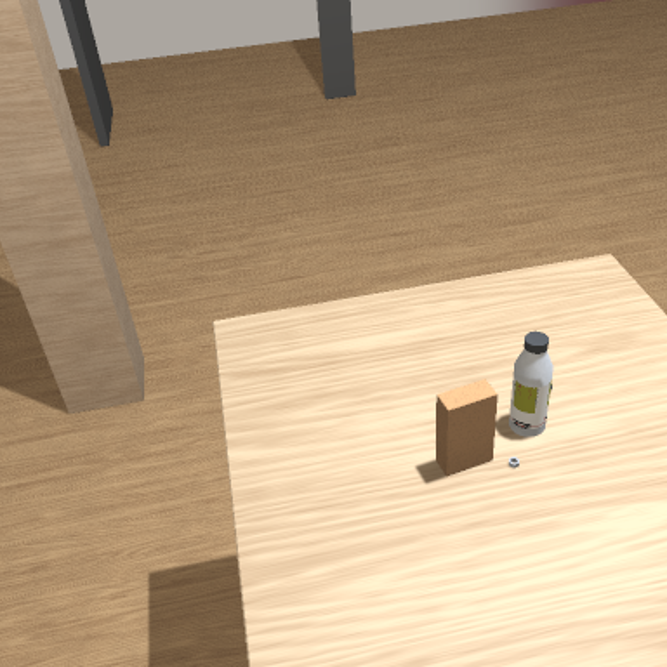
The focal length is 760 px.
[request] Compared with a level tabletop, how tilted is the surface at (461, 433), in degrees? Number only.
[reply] 90
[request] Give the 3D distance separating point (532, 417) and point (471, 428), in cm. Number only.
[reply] 11.0
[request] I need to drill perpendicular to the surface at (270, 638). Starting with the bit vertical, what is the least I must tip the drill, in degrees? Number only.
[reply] 0
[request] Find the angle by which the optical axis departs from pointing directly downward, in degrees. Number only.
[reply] 52
